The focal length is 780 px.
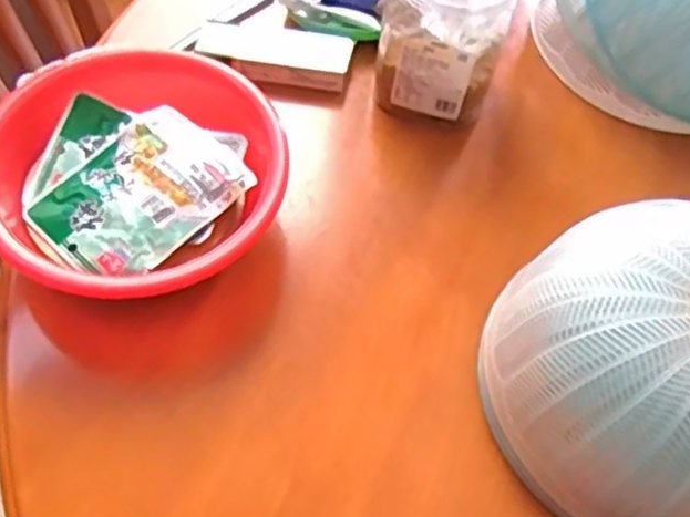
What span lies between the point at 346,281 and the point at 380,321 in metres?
0.043

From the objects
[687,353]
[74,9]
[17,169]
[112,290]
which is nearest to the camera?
[687,353]

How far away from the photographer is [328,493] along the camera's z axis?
1.745 feet

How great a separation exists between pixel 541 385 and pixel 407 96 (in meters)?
0.307

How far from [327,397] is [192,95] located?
0.891 ft

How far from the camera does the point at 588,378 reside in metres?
0.476

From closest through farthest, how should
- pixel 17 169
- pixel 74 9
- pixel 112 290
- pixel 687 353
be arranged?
pixel 687 353 < pixel 112 290 < pixel 17 169 < pixel 74 9

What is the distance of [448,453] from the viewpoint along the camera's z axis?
551mm

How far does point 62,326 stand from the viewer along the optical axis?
58.4 centimetres

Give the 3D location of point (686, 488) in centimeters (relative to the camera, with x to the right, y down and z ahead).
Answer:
(19.8, 13.4, 45.7)

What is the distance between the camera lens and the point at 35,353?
572 mm

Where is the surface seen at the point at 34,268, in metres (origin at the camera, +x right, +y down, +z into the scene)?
(-0.212, 0.007, 0.524)

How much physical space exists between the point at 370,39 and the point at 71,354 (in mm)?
393

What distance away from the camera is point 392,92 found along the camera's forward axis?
69.8 cm

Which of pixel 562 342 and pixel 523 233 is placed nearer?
pixel 562 342

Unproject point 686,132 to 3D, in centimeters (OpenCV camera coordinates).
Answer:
(32.1, -11.9, 74.4)

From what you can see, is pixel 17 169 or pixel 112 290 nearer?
pixel 112 290

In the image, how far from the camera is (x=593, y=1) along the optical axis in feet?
2.328

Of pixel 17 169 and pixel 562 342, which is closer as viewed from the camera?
pixel 562 342

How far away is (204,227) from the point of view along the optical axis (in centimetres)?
58.8

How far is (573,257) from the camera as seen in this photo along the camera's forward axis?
53.6 centimetres

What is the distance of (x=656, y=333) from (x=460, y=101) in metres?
0.294

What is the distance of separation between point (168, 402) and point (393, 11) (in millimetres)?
382
